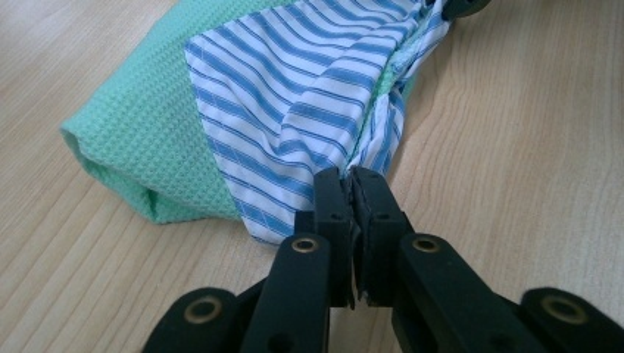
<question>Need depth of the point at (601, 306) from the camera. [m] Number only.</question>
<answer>0.099</answer>
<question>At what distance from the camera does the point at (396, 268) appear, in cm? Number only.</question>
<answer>7.6</answer>
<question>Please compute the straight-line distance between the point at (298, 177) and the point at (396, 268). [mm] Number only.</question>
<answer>41</answer>
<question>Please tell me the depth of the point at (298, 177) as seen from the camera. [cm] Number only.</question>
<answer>10.0</answer>
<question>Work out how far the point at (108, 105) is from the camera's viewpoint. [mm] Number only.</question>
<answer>111</answer>
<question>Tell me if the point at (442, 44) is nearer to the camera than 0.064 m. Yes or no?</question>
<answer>no</answer>
